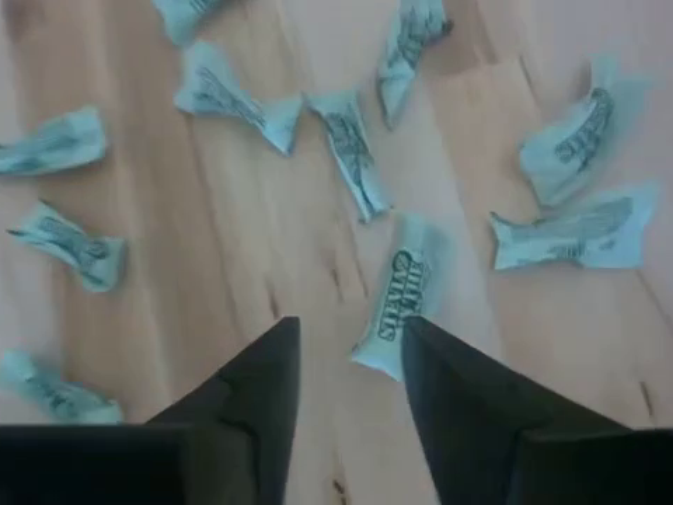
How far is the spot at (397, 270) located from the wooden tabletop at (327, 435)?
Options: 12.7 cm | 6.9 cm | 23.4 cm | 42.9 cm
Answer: 6.9 cm
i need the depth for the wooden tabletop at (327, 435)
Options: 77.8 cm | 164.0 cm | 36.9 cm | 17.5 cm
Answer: 17.5 cm
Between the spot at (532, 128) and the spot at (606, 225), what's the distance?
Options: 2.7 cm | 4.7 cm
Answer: 4.7 cm
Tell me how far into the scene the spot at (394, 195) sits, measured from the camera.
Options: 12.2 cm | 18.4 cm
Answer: 18.4 cm
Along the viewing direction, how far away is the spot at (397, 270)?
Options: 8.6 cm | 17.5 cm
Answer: 17.5 cm
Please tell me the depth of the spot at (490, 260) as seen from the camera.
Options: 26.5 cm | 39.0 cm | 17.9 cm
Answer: 17.9 cm
